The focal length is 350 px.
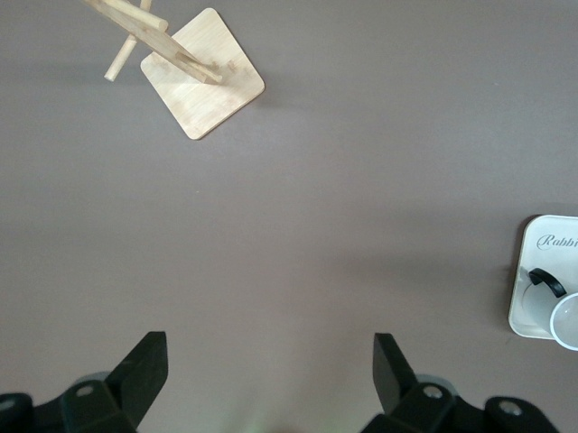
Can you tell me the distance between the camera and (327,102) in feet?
1.95

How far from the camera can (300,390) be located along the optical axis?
2.228 feet

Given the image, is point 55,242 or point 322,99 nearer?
point 322,99

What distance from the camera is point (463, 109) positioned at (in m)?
0.58

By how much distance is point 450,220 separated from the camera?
60.8cm

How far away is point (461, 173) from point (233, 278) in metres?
0.45

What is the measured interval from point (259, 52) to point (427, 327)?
0.57 m

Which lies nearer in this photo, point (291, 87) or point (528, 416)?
point (528, 416)

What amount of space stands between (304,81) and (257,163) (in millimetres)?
160

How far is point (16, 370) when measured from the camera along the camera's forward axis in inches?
28.43

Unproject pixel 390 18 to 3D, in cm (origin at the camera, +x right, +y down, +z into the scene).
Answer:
(16.1, -32.9, 56.6)

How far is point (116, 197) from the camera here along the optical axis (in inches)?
25.50

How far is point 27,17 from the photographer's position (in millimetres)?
610

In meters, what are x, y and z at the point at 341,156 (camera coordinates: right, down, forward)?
(0.086, -0.111, 0.606)

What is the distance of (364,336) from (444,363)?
0.521ft

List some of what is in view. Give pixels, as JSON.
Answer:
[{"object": "cup", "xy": [567, 320]}]

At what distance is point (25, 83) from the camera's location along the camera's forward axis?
2.060 ft

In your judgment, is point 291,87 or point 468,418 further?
point 291,87
